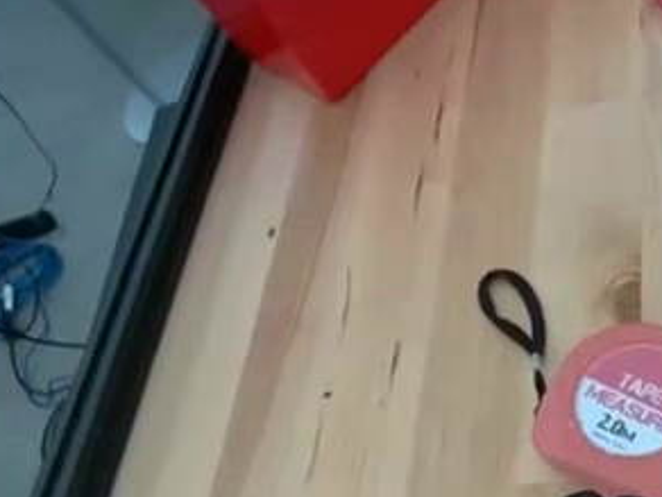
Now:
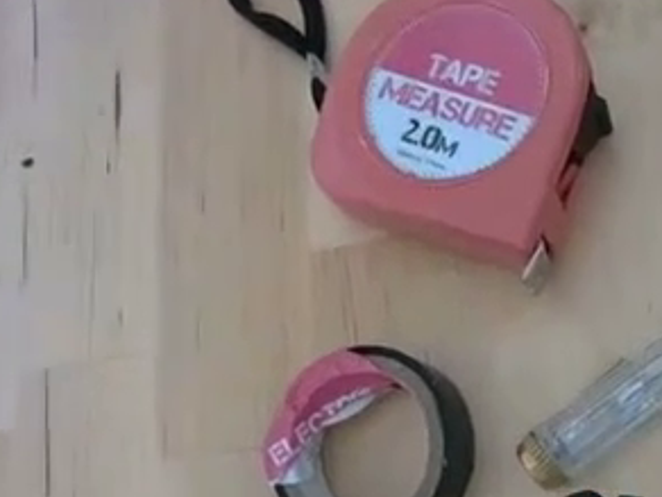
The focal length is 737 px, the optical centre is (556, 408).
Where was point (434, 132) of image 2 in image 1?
[620, 424]
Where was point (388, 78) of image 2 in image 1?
[592, 384]
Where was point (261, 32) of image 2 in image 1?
[500, 332]
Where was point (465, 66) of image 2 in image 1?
[645, 384]
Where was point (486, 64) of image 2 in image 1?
[659, 385]
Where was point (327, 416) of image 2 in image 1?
out of view
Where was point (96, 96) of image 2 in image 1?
[380, 357]
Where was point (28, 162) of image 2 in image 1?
[327, 394]
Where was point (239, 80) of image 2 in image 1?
[480, 360]
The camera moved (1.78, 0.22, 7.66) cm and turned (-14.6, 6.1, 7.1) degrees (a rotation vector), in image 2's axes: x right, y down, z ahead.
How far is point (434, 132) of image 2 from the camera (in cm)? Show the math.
Same point in image 1: (620, 424)
Lens distortion: small
Corrected for the turn = (620, 424) rotated by (14.6, -6.1, -7.1) degrees = (531, 230)
Parallax in y = 230 - 132 = 98 px
Pixels from centre = 230 - 408 = -178 px
Depth = (focal length · move down - pixels from centre · move ahead) / parallax = (737 · 0.22 - (-178) · 7.66) / 98 = (162.14 - (-1363.48)) / 98 = 1525.62 / 98 = 15.6 cm
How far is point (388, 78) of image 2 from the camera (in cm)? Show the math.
Same point in image 1: (592, 384)
Lens distortion: small
Corrected for the turn = (592, 384) rotated by (14.6, -6.1, -7.1) degrees = (498, 191)
Parallax in y = 191 - 78 = 113 px
Pixels from centre = 191 - 408 = -217 px
Depth = (focal length · move down - pixels from centre · move ahead) / parallax = (737 · 0.22 - (-217) · 7.66) / 113 = (162.14 - (-1662.22)) / 113 = 1824.36 / 113 = 16.1 cm
